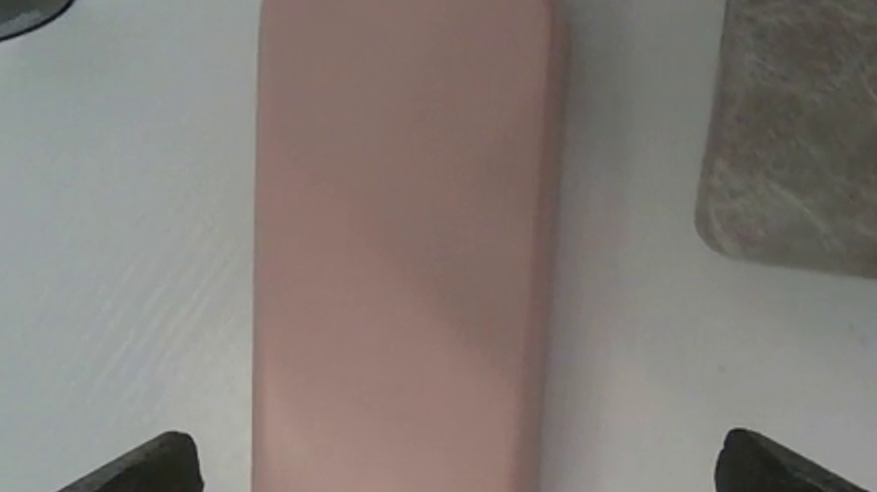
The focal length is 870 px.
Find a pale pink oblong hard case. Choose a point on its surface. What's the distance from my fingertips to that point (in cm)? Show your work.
Where the fingertips would meet: pixel (456, 449), depth ≈ 14.9 cm
Pale pink oblong hard case: pixel (402, 289), depth ≈ 19.9 cm
Ahead = object depth - fingertip depth = 19.9 - 14.9 = 5.0 cm
Right of the fingertips ≈ -1.3 cm
Down from the fingertips ≈ -3.1 cm
Total distance = √(ahead² + right² + down²) = √(5.0² + (-1.3)² + (-3.1)²) = 6.0 cm
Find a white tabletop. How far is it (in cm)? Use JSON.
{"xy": [9, 309], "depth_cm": 25.8}
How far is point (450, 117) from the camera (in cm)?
18.8
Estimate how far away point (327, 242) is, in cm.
20.1
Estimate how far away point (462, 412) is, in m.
0.202
